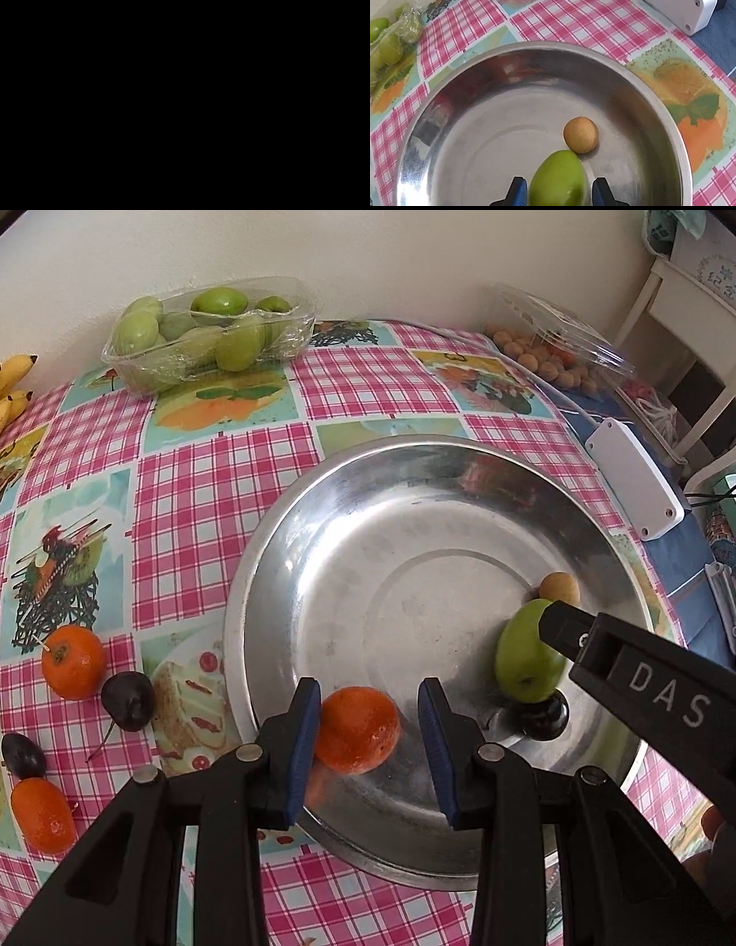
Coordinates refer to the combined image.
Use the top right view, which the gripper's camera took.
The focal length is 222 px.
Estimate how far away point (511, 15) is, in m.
0.234
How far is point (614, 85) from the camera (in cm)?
15.4
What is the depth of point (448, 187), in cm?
18.0
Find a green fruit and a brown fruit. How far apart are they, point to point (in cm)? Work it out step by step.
Green fruit: at (557, 195), depth ≈ 11.3 cm
Brown fruit: at (580, 134), depth ≈ 15.0 cm
Gap in the image plane ≈ 3.4 cm
Depth gap = 15.0 - 11.3 = 3.7 cm
Distance = √(gap in the image plane² + depth gap²) = √(3.4² + 3.7²) = 5.0 cm
